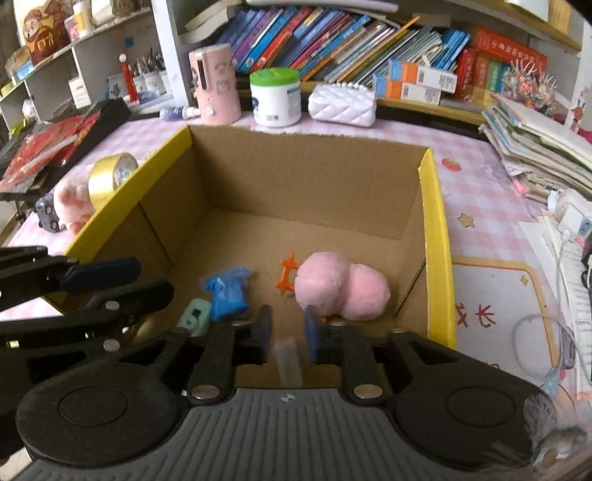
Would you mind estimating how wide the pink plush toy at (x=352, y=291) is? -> 4.4 centimetres.
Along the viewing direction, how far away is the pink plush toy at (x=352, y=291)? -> 20.8 centimetres.
